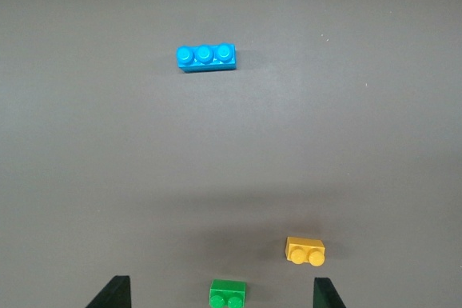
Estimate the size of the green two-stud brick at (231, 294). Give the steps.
Actual size: about 6.3 cm
Edges: (209, 293), (244, 296)
Size in the image = sqrt((244 - 209)^2 + (296 - 293)^2) = 35 px
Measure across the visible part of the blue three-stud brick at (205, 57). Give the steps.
Actual size: about 9.1 cm
Edges: (177, 59), (235, 55)
Size in the image = sqrt((235 - 177)^2 + (59 - 55)^2) = 58 px
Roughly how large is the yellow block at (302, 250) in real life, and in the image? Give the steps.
Actual size: about 6.8 cm
Edges: (285, 249), (325, 253)
Size in the image = sqrt((325 - 285)^2 + (253 - 249)^2) = 40 px
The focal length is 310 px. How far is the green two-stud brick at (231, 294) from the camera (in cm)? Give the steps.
Depth = focal length * actual size / size in the image = 310 * 6.3 / 35 = 55.8 cm
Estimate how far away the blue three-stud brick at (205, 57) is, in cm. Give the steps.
Depth = focal length * actual size / size in the image = 310 * 9.1 / 58 = 48.6 cm
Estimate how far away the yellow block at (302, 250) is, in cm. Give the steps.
Depth = focal length * actual size / size in the image = 310 * 6.8 / 40 = 52.7 cm
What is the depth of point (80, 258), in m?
0.586
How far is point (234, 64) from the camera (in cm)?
50.3
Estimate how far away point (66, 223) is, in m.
0.577
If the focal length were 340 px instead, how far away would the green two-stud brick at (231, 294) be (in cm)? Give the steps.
Depth = focal length * actual size / size in the image = 340 * 6.3 / 35 = 61.2 cm
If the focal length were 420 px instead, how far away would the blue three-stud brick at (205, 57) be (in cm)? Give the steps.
Depth = focal length * actual size / size in the image = 420 * 9.1 / 58 = 65.9 cm
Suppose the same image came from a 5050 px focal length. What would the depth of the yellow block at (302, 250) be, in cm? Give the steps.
Depth = focal length * actual size / size in the image = 5050 * 6.8 / 40 = 858.5 cm
